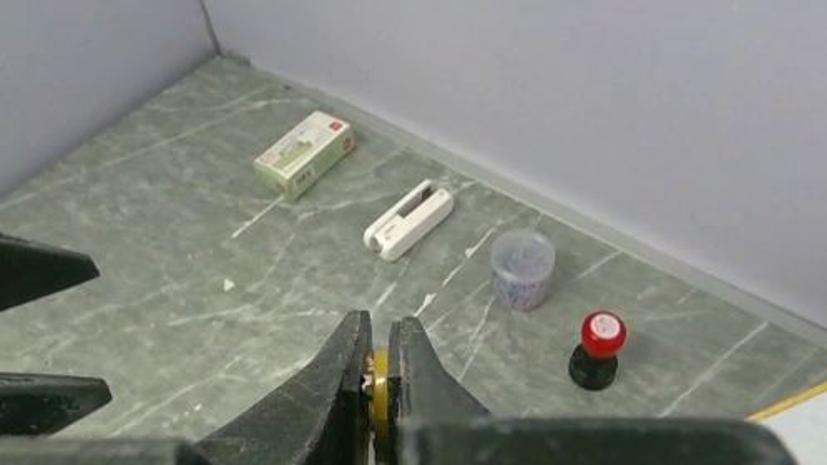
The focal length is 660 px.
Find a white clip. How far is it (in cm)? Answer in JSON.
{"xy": [425, 206], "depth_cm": 68.9}
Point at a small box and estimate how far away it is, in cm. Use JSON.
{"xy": [311, 148], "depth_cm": 74.5}
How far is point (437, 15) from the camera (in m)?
0.666
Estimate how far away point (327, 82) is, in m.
0.861
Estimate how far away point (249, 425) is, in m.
0.083
